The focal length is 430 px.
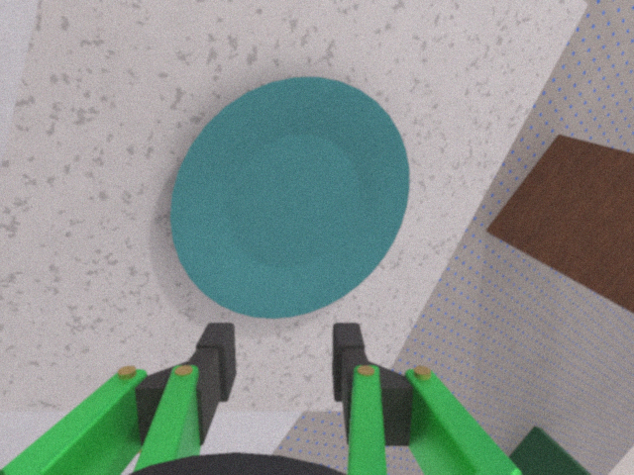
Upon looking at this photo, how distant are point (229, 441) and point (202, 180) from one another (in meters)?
0.311

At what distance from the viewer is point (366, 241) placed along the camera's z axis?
426 millimetres

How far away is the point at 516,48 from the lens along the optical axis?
1.372 feet

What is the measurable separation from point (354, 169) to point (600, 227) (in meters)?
1.314

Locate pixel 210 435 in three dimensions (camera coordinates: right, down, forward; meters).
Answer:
(-0.115, 0.214, 0.465)

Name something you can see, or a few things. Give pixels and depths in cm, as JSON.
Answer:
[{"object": "plate", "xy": [289, 197], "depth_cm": 37.8}]

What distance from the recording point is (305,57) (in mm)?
336

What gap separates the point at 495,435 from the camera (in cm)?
247.5

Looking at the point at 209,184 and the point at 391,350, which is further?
the point at 391,350

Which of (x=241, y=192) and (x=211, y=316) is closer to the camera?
(x=241, y=192)

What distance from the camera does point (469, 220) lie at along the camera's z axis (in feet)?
1.613

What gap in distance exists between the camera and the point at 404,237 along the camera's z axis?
46.1cm

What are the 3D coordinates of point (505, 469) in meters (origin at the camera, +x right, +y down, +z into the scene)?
(0.036, 0.045, 0.083)

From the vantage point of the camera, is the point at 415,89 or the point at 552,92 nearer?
the point at 415,89

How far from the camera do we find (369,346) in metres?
0.511

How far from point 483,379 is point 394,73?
6.950ft

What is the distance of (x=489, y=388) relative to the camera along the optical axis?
2218mm

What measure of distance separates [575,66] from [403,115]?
4.851ft
